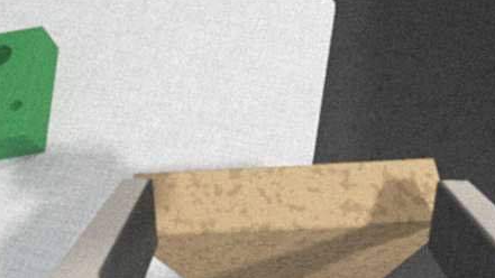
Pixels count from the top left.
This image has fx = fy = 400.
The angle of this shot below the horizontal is 63 degrees.
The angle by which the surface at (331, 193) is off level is 0 degrees.
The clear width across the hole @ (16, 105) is 1.0 cm.
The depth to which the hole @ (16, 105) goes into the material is 0.7 cm.
